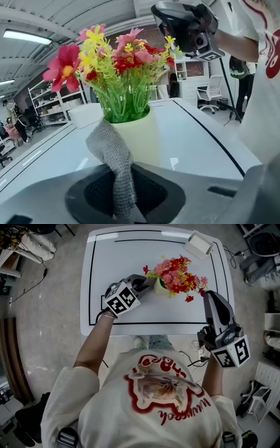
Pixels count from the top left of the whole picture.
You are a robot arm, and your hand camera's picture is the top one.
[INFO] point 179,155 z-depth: 16 cm.
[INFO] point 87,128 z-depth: 32 cm.
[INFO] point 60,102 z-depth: 253 cm.
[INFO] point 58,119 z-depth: 303 cm.
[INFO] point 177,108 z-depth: 38 cm.
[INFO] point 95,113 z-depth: 36 cm.
